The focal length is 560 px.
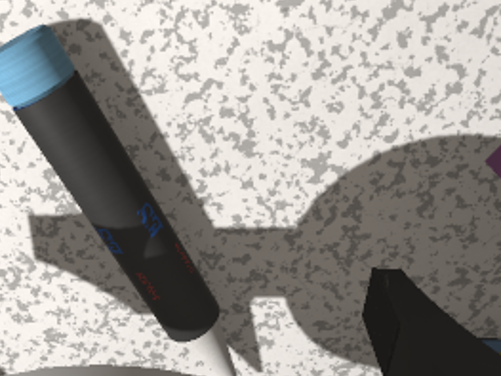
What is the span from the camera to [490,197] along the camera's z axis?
0.444ft

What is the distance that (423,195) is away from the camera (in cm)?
13.4

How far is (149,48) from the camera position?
11.2 cm

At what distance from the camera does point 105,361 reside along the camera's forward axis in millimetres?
155

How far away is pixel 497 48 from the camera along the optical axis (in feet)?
0.39

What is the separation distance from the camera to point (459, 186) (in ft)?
0.44

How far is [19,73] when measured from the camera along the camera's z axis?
0.10 m

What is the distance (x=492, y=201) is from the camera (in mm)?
136

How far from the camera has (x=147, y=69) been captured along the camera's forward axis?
0.11m
